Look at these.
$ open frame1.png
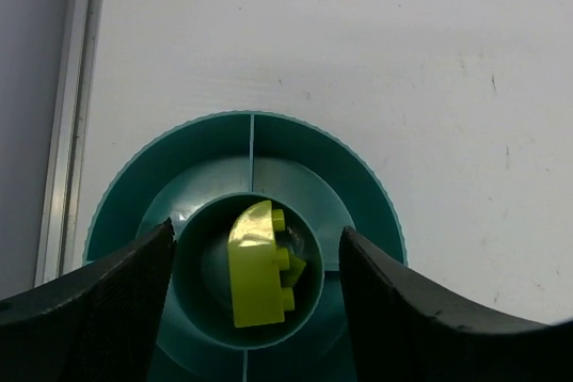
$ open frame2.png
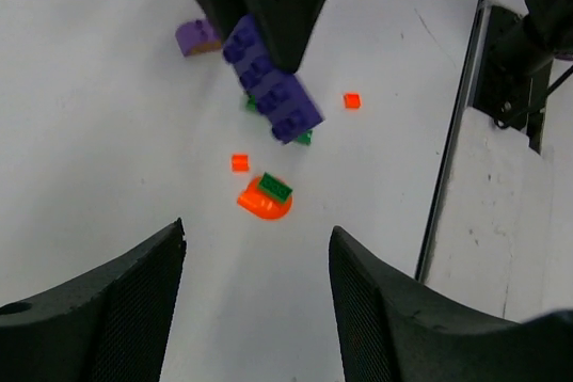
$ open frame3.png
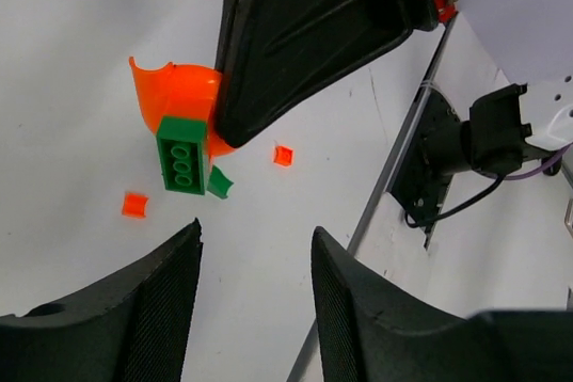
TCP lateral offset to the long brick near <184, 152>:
25 mm to the left
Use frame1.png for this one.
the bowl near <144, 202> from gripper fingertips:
102 mm
